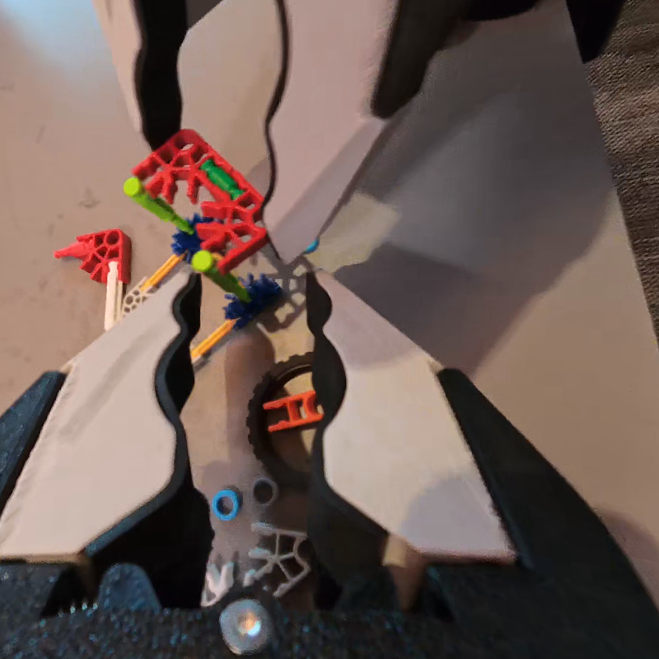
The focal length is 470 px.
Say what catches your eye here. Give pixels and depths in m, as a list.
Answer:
- blue connector (242, 310): 0.163 m
- grey connector (287, 289): 0.172 m
- black tyre (262, 444): 0.154 m

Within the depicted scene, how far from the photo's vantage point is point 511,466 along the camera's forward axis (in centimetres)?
8.0

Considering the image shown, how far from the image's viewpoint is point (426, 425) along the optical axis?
0.279 feet

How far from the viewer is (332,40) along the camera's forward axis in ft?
0.27

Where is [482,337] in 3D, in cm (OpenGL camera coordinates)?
(4.5, -0.3, -15.6)

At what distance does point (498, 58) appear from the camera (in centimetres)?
17.9

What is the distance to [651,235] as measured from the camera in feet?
2.85

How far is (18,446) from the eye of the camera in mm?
70

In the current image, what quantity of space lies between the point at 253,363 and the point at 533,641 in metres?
0.12

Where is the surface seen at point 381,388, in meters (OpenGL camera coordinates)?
(0.009, -0.011, -0.092)

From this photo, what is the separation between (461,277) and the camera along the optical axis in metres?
0.16

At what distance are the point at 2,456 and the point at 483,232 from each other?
149mm

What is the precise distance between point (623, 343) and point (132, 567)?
0.14 m

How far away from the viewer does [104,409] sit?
0.08 m

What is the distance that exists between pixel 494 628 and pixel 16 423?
77mm
